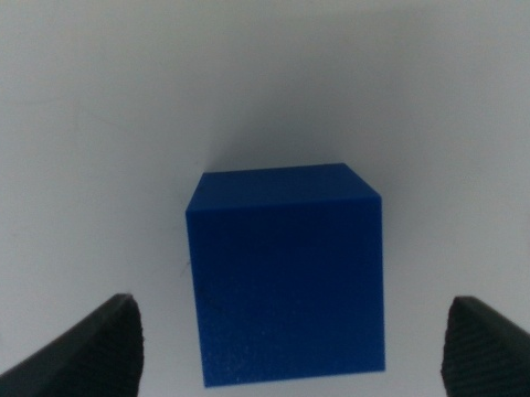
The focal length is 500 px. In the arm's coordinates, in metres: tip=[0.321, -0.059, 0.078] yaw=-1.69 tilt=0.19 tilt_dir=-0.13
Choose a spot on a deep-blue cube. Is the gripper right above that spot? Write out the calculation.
Deep-blue cube: pixel (284, 222)
Going straight down, the gripper lands at: (293, 308)
Offset right in the picture ≈ -0.003 m
Offset up in the picture ≈ 0.024 m
Picture right, in the arm's axes = (cos(yaw), sin(yaw)) = (cos(-1.69), sin(-1.69)) = (-0.119, -0.993)
Picture up, in the arm's axes = (-sin(yaw), cos(yaw)) = (0.993, -0.119)
Move = offset right × picture right + offset up × picture up = -0.003 × (-0.119, -0.993) + 0.024 × (0.993, -0.119) = (0.024, 0.000) m
Goal = tip + move = (0.321, -0.059) + (0.024, 0.000) = (0.345, -0.059) m
Length of the move = √(0.024² + 0.000²) = 0.024 m
Lined up (within 0.02 m)? 0.024 ≥ 0.02, so no
